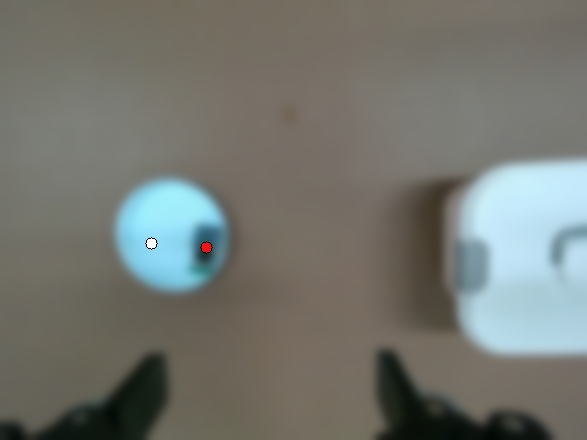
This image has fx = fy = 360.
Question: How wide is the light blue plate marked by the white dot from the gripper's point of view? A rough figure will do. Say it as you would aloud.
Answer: Nineteen centimetres.

